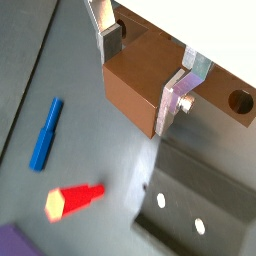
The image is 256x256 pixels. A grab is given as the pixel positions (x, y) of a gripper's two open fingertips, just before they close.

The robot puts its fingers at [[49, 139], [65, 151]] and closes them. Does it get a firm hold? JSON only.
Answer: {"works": false, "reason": "finger_hits_object"}

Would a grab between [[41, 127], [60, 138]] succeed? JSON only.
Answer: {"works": true}

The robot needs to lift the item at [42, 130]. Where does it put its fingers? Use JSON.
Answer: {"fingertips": [[42, 120], [67, 118]]}

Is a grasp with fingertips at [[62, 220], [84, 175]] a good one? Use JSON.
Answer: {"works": true}

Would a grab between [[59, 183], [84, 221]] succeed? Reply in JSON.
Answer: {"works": true}

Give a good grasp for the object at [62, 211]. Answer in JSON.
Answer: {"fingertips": [[70, 173], [77, 224]]}

